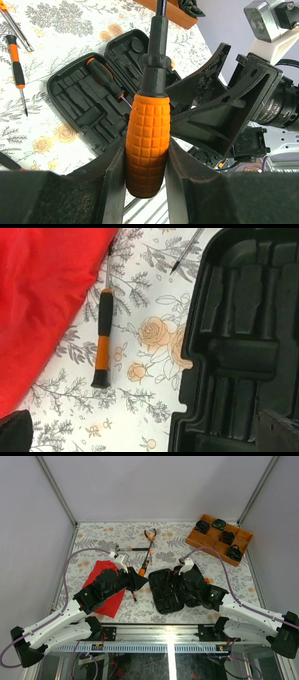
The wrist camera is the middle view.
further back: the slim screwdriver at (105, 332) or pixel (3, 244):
pixel (3, 244)
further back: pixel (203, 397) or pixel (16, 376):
pixel (16, 376)
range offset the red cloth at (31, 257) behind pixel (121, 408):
6 centimetres
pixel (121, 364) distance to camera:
36 centimetres
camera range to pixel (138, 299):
37 centimetres
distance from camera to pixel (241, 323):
29 centimetres
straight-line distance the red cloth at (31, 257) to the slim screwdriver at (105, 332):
12 centimetres
